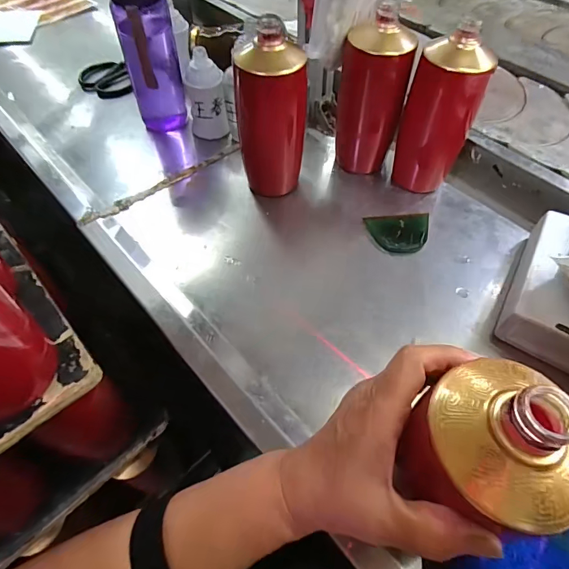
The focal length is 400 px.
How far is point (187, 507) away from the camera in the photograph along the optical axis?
10.33 inches

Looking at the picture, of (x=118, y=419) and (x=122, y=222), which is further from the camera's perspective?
(x=122, y=222)

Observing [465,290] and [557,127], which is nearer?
[465,290]

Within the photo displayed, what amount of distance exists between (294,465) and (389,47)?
43.9 centimetres

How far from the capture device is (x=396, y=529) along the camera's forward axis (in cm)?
20.0

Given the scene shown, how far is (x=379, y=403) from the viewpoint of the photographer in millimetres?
225

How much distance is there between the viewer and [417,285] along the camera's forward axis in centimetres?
44.8

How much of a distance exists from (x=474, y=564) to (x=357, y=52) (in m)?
0.47

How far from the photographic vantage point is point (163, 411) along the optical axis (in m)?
0.51

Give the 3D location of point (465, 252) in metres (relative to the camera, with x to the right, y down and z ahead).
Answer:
(0.216, -0.038, 0.473)

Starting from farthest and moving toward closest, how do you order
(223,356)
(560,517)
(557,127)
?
1. (557,127)
2. (223,356)
3. (560,517)

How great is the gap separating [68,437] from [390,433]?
12.64 inches

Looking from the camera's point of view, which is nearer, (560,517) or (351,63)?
(560,517)

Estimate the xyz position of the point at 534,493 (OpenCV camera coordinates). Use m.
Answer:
(0.108, 0.090, 0.176)

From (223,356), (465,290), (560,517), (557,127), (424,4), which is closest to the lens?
(560,517)

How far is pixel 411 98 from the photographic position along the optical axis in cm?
45.7

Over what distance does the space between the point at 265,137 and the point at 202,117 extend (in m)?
0.16

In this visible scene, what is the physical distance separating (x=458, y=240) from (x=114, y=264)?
1.317 ft

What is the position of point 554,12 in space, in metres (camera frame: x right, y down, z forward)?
(0.514, -0.517, 0.736)

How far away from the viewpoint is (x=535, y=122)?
576 millimetres

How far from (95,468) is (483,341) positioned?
453 mm

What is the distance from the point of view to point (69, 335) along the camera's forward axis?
1.082ft

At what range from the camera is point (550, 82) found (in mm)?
614
